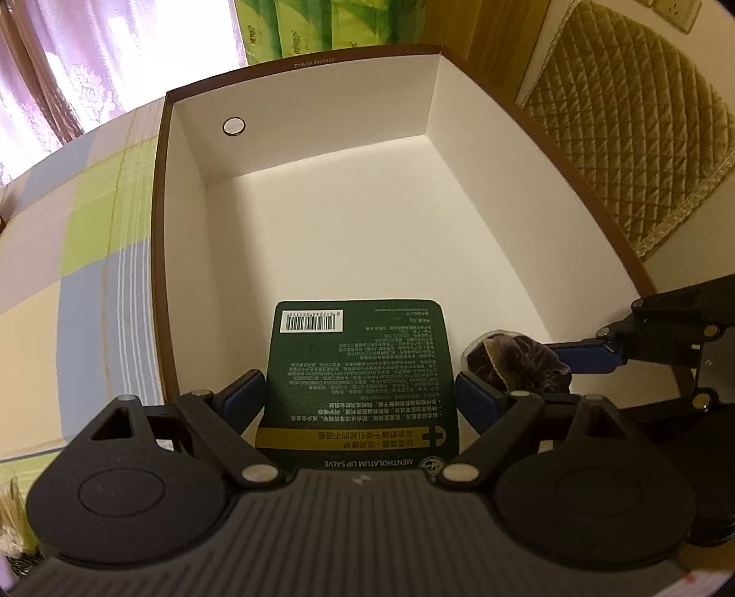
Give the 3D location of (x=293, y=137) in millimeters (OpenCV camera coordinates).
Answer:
(-64, -146, 294)

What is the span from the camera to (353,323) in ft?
0.543

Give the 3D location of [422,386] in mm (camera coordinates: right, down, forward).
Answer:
(27, 41, 146)

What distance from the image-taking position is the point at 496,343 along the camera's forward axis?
0.161 meters

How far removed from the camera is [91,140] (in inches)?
13.92

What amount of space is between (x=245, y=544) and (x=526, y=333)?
25.8 centimetres

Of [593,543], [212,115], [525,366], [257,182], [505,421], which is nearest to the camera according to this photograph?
[593,543]

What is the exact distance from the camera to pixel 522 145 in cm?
21.3

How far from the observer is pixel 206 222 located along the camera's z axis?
0.271m

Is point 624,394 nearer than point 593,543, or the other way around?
point 593,543

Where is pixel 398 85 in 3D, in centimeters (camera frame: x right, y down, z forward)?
(3.4, -19.3, 27.6)

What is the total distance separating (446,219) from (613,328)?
0.614ft

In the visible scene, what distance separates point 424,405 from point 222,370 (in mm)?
124

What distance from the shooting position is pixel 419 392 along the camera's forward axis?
14.4cm

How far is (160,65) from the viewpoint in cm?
90.4

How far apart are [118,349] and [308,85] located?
0.897 feet

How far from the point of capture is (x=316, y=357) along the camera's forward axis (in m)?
0.155

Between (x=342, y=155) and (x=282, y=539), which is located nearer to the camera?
(x=282, y=539)

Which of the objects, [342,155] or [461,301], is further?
[342,155]

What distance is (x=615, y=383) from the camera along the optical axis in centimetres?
17.6

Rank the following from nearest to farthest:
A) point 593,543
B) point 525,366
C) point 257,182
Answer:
point 593,543
point 525,366
point 257,182

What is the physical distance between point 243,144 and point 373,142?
0.438ft

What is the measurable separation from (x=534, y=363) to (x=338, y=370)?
9.8 cm
